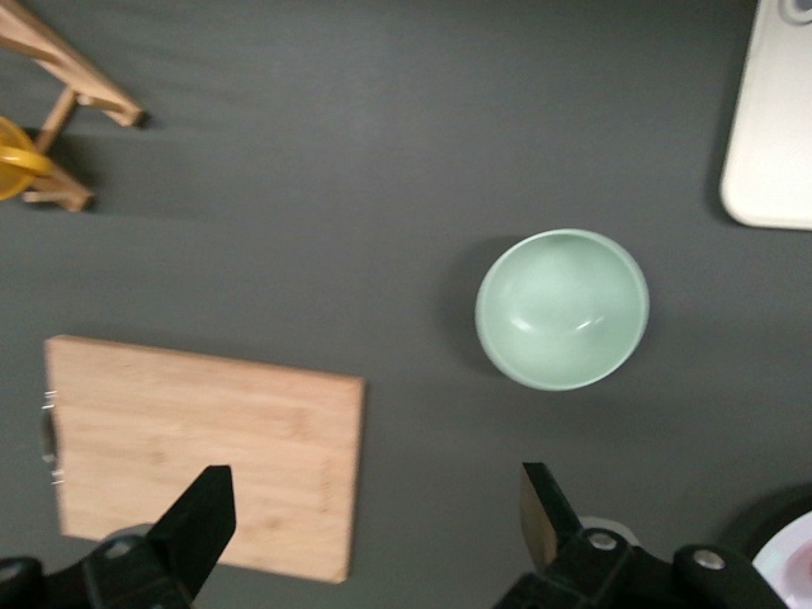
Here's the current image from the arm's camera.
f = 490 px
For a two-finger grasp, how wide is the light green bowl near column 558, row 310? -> 5 inches.
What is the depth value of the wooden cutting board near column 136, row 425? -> 20 inches.
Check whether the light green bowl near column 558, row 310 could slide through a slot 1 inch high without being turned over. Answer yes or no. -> No.
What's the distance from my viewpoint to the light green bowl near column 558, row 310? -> 18 inches.
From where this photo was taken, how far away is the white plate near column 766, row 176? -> 16 inches.
